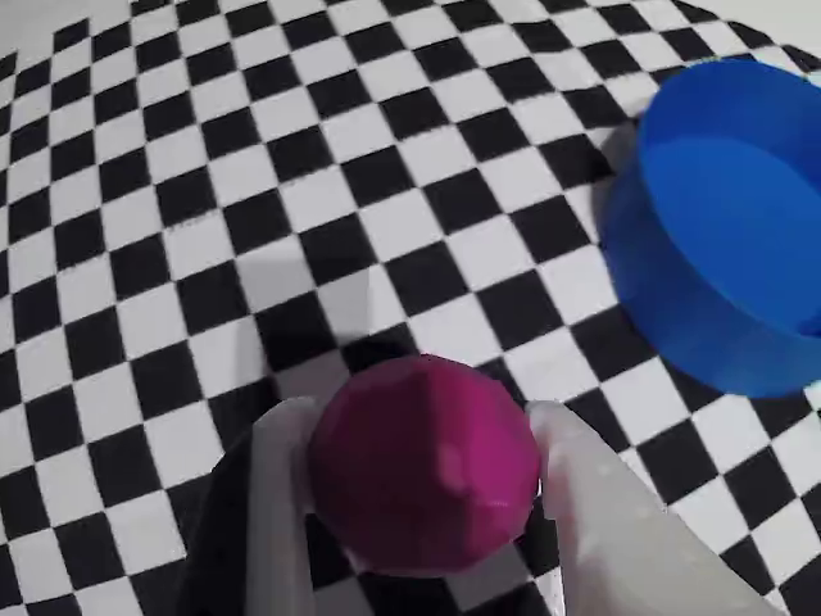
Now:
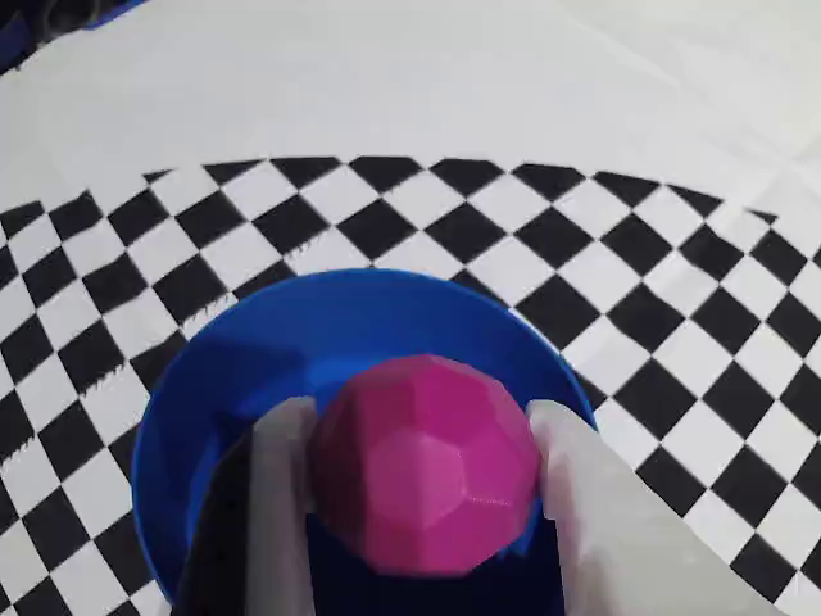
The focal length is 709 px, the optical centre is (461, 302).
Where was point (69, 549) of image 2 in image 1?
[475, 219]
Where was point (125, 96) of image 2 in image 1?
out of view
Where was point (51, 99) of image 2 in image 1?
out of view
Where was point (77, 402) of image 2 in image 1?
[499, 108]
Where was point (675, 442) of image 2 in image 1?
out of view
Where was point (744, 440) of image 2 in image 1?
out of view
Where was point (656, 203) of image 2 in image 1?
out of view
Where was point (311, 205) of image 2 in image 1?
[698, 36]
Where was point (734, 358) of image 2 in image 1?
out of view
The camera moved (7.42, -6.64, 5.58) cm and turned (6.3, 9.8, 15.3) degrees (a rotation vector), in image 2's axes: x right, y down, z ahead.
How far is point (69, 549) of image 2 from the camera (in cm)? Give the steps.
In image 1: (475, 219)
Lens distortion: too large to triangulate
Depth by eye ≈ 15.5 cm
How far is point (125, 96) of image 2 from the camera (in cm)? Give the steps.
In image 1: out of view, so can't triangulate
Depth by eye ≈ 25.9 cm
